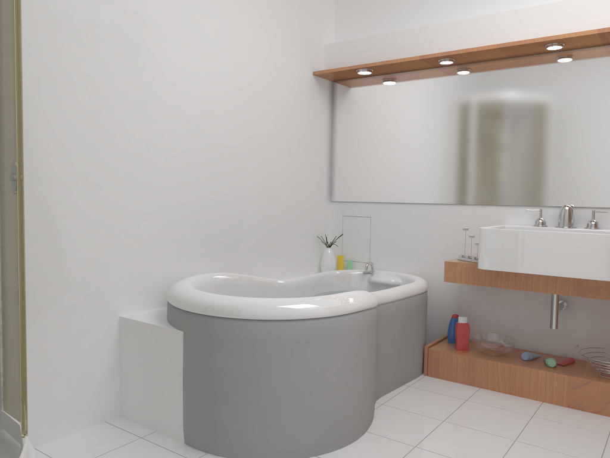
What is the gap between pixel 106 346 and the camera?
248 centimetres

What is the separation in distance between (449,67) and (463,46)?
0.20 meters

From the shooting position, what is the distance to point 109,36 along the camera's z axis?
2.41m

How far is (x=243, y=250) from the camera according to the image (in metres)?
3.22

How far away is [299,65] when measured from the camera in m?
3.58

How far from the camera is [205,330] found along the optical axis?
7.14 feet

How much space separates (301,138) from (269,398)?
2.00 meters

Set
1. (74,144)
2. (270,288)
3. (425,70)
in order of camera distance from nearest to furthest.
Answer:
(74,144) → (270,288) → (425,70)

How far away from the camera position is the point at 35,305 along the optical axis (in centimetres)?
219

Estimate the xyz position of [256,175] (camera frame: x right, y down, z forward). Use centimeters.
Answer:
(-30, -33, 328)

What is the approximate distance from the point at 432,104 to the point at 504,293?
1.30m

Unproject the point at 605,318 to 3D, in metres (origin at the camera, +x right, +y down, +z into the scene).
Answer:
(1.68, 0.50, 2.95)

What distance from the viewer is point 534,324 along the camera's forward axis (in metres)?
3.17

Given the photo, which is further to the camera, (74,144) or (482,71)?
(482,71)

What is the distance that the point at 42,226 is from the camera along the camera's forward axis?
2200 millimetres

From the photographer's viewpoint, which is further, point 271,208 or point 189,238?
point 271,208

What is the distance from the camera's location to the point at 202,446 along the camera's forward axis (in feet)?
7.26

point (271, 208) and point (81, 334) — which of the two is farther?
point (271, 208)

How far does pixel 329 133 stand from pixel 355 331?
2.00 meters

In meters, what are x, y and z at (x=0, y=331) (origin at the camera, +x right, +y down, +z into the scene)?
(-1.06, 0.36, 1.84)

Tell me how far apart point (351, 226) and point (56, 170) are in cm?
217

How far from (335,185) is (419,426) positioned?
6.40ft

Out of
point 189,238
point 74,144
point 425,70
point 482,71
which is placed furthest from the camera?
point 425,70
